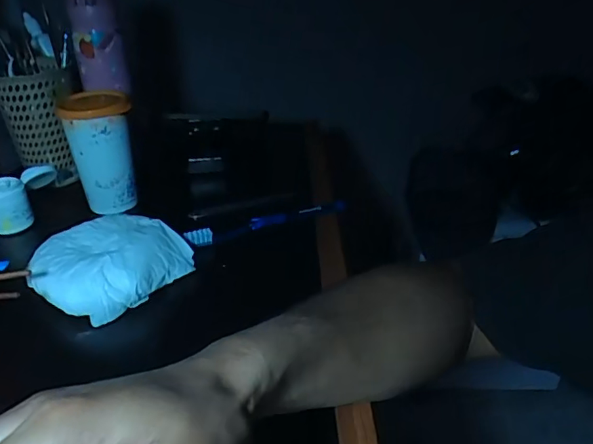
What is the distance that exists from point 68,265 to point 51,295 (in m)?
0.03

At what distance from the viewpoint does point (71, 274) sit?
1.312 feet

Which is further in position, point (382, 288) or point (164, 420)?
point (382, 288)

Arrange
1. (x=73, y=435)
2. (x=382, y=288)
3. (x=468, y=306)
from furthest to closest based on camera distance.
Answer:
(x=468, y=306)
(x=382, y=288)
(x=73, y=435)

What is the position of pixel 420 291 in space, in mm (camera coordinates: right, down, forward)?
(83, 47, 343)

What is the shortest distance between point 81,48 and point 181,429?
1.742 feet

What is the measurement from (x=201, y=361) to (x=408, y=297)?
6.09 inches

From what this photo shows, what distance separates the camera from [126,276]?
0.41 meters

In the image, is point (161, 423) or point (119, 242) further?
point (119, 242)

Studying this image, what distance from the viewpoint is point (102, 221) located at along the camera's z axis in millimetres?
469

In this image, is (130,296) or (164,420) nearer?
(164,420)

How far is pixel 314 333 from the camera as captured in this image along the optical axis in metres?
0.27

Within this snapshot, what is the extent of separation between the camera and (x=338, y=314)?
0.29 meters

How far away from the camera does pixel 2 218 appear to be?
512 millimetres

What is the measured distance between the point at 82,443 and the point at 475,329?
0.29m

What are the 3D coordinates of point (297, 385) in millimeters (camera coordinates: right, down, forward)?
(0, 85, 261)

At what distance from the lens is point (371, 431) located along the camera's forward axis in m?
0.31

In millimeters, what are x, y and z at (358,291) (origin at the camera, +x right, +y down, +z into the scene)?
(40, 45, 328)

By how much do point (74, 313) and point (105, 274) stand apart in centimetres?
4.2

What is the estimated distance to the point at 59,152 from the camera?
598 millimetres

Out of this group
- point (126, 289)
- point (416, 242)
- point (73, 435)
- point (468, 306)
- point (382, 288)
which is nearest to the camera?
point (73, 435)

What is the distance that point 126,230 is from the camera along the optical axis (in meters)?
0.45

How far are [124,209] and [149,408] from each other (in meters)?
0.41
